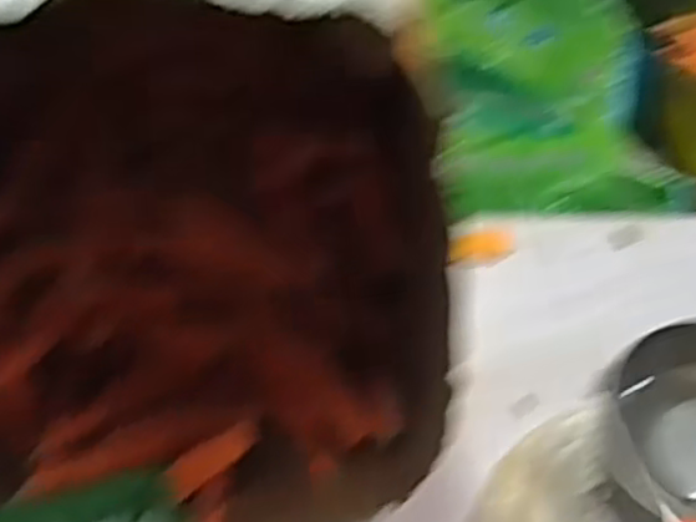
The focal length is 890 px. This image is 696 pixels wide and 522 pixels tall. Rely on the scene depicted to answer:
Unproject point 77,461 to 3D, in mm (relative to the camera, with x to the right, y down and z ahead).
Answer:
(-143, 110, 506)

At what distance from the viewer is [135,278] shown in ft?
1.789

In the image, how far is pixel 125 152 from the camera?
1.869 ft

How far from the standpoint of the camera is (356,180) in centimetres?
55.9

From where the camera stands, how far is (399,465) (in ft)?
1.692

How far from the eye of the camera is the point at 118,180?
56.1 cm

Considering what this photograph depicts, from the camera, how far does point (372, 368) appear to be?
1.800ft

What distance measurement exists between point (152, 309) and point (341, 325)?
110 mm

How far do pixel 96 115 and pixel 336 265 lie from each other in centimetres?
16.5

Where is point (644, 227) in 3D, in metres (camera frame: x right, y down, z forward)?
(0.251, -0.030, 0.733)

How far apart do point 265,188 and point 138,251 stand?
0.271 ft

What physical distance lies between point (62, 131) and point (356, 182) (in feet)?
0.561

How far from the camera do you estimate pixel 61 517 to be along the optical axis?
48.4 cm

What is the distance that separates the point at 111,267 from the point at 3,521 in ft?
0.488

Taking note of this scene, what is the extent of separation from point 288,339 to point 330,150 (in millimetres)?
118

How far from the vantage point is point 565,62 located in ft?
3.561

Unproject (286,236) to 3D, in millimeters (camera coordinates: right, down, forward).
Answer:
(-34, -14, 564)

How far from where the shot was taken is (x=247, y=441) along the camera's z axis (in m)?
0.523
